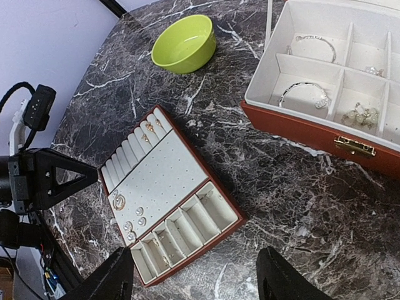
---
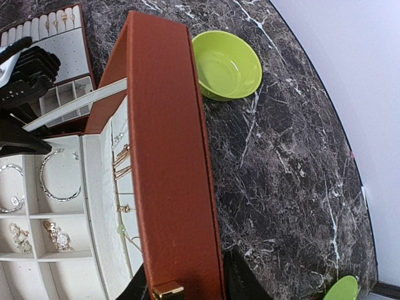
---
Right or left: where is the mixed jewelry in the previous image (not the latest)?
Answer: right
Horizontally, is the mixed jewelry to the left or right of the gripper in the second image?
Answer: left
